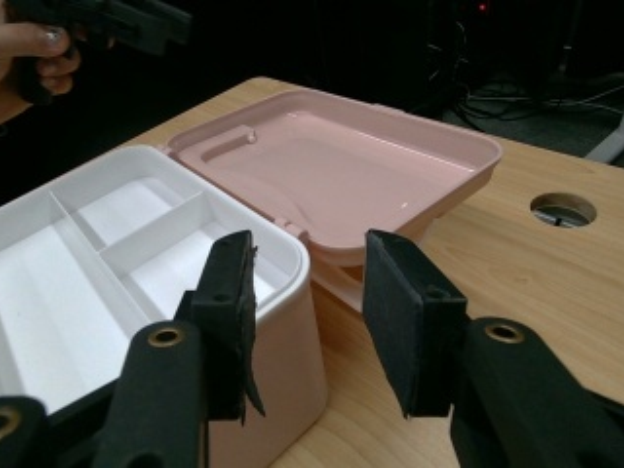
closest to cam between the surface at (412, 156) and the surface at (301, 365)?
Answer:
surface at (301, 365)
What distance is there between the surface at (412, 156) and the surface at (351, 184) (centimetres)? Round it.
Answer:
6
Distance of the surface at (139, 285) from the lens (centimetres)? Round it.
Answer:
24
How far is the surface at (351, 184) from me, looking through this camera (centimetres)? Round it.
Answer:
31
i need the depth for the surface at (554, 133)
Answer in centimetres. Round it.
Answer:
165
